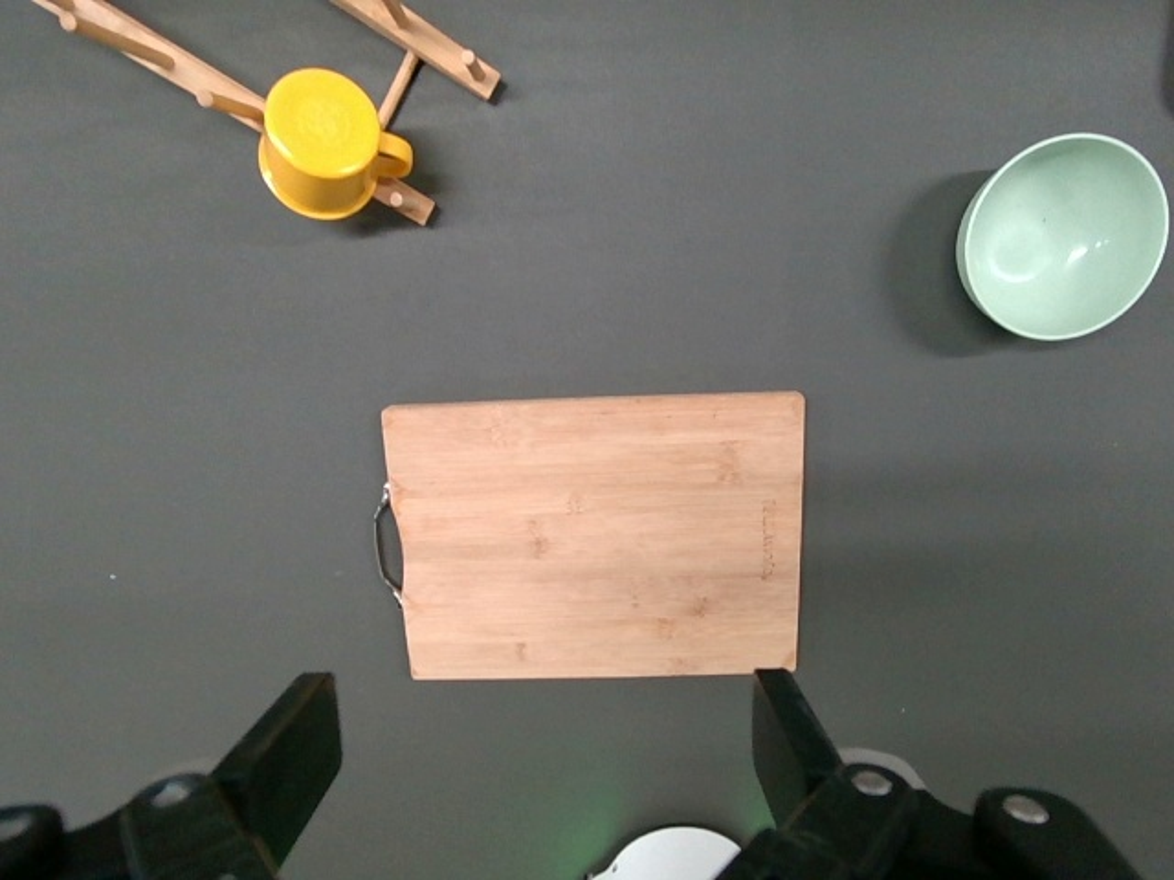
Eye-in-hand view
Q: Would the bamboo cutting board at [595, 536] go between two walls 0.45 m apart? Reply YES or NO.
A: YES
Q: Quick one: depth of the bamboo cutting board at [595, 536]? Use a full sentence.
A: In camera coordinates, the bamboo cutting board at [595, 536] has a depth of 22.8 in.
